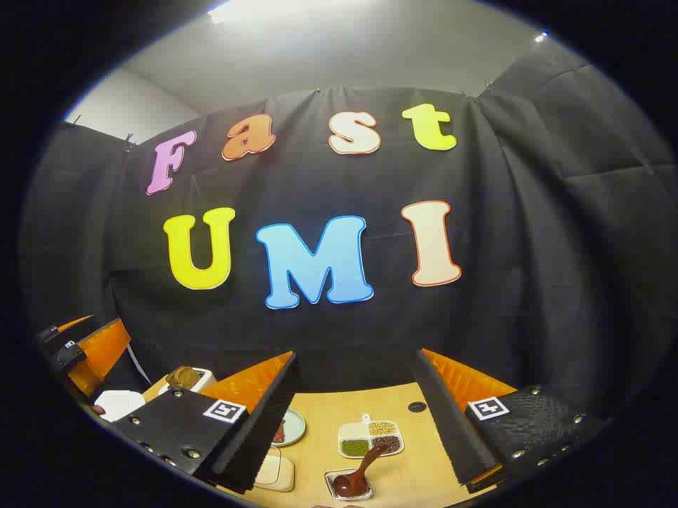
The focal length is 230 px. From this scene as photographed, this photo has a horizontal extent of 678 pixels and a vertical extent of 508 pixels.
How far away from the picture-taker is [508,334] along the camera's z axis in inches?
23.44

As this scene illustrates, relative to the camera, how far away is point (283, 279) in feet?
2.304

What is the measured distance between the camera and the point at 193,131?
731mm

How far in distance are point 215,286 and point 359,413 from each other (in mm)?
656

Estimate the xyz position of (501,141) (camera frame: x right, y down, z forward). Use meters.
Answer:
(0.693, -0.569, 0.677)

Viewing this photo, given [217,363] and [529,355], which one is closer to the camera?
[529,355]

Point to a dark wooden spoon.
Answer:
(359,474)

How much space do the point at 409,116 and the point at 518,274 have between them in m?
0.826

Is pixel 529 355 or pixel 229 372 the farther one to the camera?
pixel 229 372

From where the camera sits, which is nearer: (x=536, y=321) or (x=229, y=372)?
(x=536, y=321)

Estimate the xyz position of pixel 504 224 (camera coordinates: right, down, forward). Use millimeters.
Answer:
(586, -126, 644)

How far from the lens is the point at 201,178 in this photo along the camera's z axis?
0.728 metres

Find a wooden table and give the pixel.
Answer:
(424, 451)

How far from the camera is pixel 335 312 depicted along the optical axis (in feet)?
2.270

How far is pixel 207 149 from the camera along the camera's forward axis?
0.737m

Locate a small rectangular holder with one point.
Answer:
(330, 482)

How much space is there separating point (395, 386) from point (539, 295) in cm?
59.6

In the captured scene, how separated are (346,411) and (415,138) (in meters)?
1.100

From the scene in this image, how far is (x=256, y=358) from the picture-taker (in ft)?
2.254

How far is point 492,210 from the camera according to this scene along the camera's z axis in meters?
0.662
